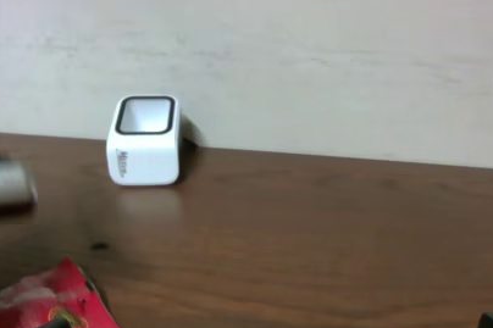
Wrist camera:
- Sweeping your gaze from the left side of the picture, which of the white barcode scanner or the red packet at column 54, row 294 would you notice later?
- the white barcode scanner
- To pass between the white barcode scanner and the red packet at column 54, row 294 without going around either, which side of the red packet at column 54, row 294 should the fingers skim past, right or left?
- right
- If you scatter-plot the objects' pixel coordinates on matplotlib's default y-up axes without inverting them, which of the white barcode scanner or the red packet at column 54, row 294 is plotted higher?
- the red packet
